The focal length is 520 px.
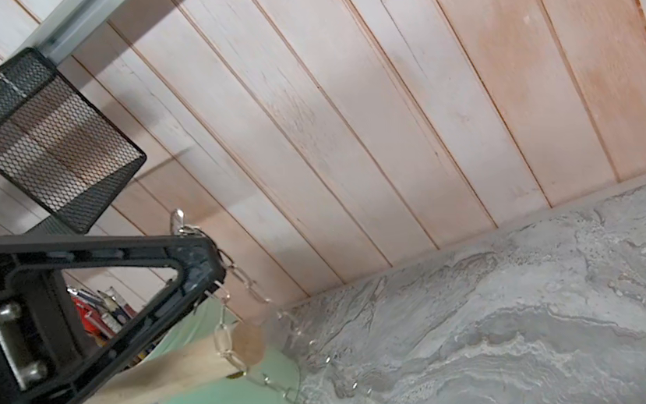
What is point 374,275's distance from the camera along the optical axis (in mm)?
640

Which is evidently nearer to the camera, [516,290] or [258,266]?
[516,290]

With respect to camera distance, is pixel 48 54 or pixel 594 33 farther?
pixel 48 54

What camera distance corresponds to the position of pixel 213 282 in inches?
8.67

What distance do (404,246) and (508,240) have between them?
0.14m

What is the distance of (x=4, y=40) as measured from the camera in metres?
0.62

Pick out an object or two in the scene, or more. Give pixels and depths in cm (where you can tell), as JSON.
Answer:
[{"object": "necklace", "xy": [228, 336]}, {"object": "top bar", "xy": [187, 367], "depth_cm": 23.4}]

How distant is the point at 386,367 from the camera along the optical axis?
1.698 feet

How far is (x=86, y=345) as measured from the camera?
21.4 centimetres

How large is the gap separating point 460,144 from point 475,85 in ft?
0.21

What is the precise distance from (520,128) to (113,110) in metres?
0.44

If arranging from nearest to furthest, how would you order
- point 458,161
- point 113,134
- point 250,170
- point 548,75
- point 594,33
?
1. point 594,33
2. point 548,75
3. point 458,161
4. point 113,134
5. point 250,170

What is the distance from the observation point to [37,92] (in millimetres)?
536

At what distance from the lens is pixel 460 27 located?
0.44 metres

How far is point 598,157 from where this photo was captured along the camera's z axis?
1.496ft

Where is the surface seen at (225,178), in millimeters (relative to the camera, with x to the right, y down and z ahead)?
(-107, -25, 647)

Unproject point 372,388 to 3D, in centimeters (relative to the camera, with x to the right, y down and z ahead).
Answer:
(5.0, 17.3, 51.2)

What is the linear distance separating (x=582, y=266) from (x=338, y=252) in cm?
31.7
